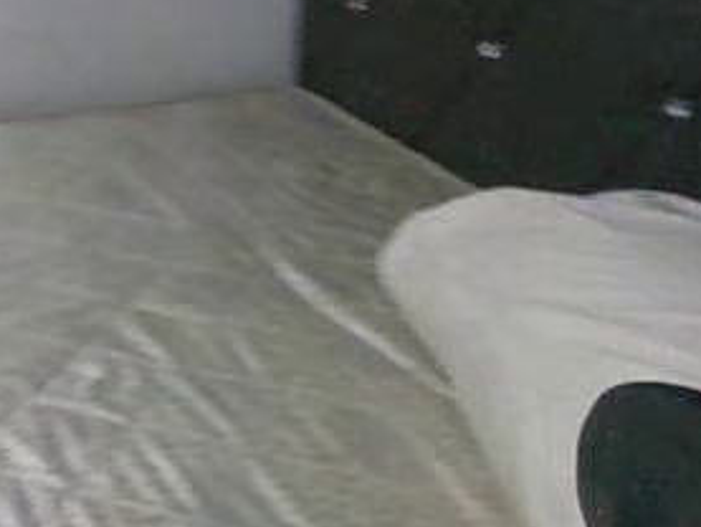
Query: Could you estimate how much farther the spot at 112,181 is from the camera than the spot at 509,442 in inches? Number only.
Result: 19.8
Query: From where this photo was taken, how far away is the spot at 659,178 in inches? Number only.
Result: 43.8
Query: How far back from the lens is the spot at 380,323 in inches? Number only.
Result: 39.7
